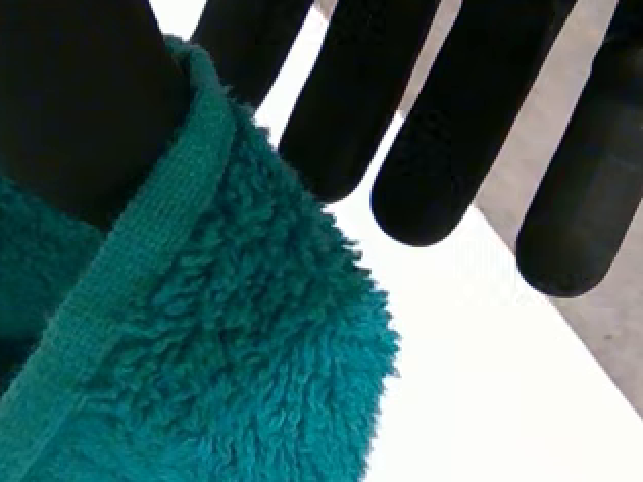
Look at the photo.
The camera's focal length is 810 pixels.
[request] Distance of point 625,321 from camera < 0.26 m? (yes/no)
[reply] no
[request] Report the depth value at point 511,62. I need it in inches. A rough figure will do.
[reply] 5 in
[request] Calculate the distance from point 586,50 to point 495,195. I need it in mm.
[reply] 125 mm
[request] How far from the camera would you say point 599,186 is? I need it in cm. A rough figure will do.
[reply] 12 cm
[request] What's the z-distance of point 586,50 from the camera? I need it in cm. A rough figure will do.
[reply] 57 cm
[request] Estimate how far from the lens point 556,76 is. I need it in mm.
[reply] 587 mm
